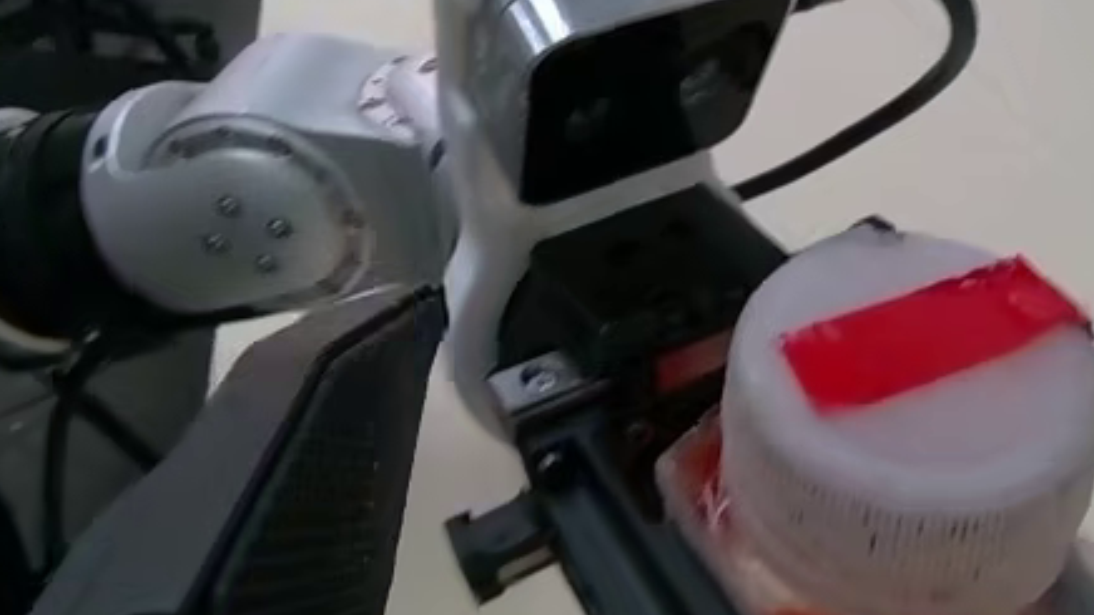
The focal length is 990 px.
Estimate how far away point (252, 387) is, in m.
0.074
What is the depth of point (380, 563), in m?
0.081
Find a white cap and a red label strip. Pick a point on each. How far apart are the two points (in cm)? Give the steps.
White cap: pixel (922, 510), depth: about 9.6 cm
Red label strip: pixel (886, 347), depth: about 10.6 cm
Difference in the image plane: about 1.5 cm
Depth difference = 10.6 - 9.6 = 1.0 cm
Distance = sqrt(difference in the image plane^2 + depth difference^2) = sqrt(1.5^2 + 1.0^2) = 1.8 cm
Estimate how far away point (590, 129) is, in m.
0.155
